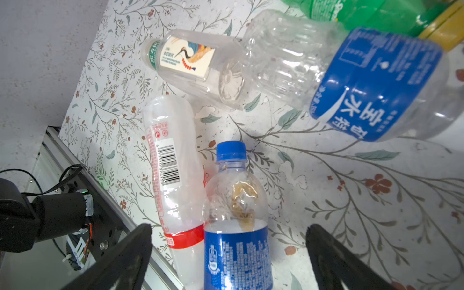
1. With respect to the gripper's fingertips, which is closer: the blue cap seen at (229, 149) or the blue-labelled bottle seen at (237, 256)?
blue-labelled bottle
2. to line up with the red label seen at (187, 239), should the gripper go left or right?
left
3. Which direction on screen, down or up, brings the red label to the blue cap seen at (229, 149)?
up
